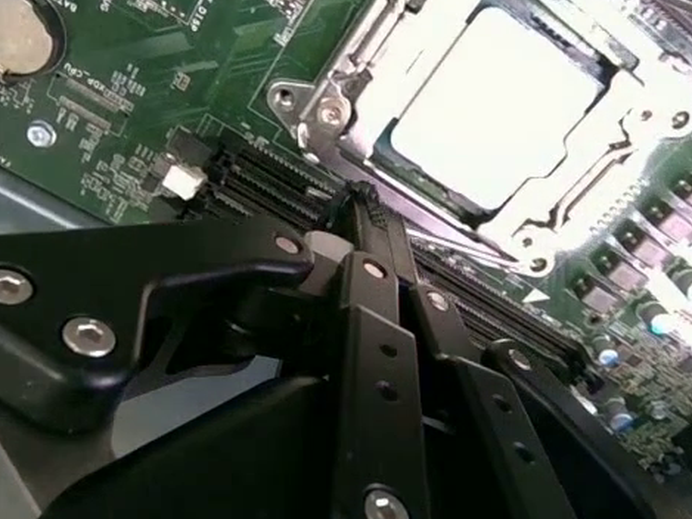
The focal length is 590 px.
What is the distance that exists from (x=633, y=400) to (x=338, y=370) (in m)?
0.18

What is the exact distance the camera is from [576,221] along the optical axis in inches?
7.11

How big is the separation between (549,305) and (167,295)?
145 millimetres

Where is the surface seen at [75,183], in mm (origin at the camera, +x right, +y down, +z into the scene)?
(-81, -23, 172)

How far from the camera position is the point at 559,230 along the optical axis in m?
0.18

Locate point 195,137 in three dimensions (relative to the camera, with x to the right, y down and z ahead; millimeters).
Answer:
(-38, -31, 148)

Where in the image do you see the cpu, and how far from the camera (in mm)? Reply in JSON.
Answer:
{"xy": [496, 103], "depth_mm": 155}

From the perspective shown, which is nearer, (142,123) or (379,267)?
(379,267)

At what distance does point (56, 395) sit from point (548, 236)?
149 millimetres

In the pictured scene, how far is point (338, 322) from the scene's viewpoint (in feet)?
0.33

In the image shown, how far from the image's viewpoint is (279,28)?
0.15 metres

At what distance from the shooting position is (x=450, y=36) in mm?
147

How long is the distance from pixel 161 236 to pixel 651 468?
227 millimetres

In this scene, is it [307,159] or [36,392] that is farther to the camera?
[307,159]

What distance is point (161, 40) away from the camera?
153mm

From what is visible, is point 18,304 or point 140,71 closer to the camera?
point 18,304

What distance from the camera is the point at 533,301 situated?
0.646 ft

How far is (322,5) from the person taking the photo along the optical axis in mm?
149
